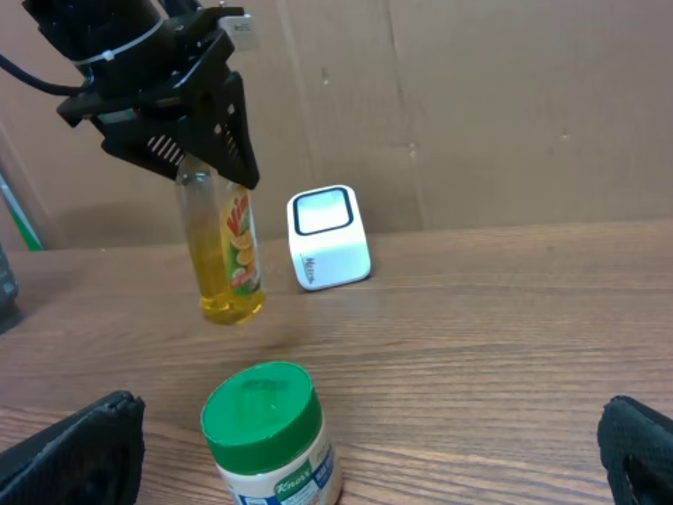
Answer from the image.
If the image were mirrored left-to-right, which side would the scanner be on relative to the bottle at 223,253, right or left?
Left.
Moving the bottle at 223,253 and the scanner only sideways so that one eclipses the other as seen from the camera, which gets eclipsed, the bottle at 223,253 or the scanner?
The scanner.
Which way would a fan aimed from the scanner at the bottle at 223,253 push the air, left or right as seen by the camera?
Left.
